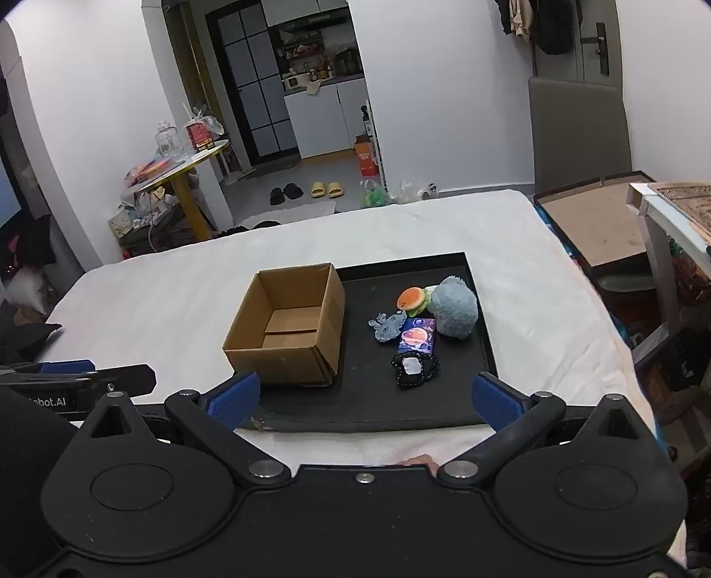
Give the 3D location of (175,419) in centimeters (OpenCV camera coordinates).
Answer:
(-4.9, 3.3, 7.1)

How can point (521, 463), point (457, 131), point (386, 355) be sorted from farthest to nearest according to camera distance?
point (457, 131)
point (386, 355)
point (521, 463)

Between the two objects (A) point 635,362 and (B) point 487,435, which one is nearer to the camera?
(B) point 487,435

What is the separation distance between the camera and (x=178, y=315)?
0.77 m

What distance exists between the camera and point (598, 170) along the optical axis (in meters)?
0.82

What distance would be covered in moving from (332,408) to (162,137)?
157.3 cm

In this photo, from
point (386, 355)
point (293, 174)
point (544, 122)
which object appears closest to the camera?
point (386, 355)

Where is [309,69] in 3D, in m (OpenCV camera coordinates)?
(-0.524, -2.174, 2.664)

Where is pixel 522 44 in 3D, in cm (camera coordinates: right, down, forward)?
(84.9, -132.8, 124.8)

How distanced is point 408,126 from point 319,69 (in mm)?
1727

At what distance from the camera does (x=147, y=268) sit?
1.04 meters

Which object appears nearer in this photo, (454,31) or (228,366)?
(228,366)

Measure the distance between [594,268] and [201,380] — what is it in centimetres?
82.1

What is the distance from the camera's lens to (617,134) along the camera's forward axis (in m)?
0.76

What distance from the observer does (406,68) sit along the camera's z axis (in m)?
1.43

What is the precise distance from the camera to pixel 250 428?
0.47 m

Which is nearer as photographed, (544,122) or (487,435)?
(487,435)

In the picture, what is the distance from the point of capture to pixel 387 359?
1.745 feet

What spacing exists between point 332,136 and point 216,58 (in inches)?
66.45

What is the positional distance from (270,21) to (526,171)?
2588mm

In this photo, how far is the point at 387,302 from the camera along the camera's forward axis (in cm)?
63.5

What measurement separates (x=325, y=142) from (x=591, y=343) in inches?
116.11

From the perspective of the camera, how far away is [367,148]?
2346 mm
